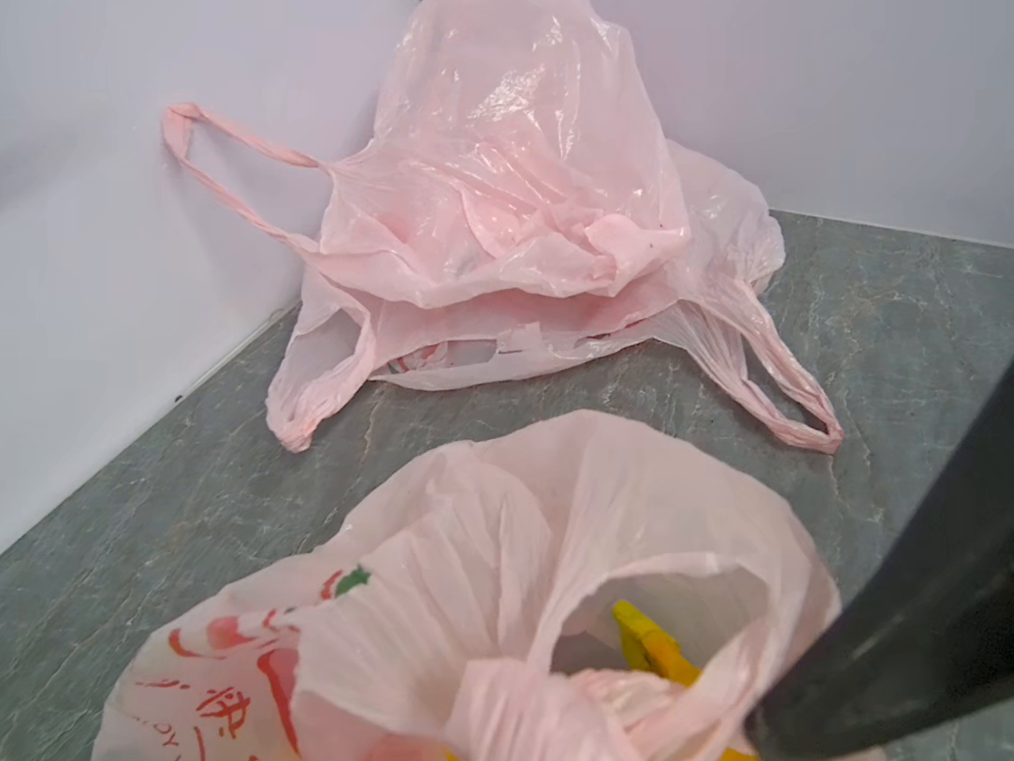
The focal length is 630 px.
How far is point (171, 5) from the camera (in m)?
0.47
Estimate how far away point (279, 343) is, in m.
0.55
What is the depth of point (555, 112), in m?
0.52
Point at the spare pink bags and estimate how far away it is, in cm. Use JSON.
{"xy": [504, 161], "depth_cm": 50.7}
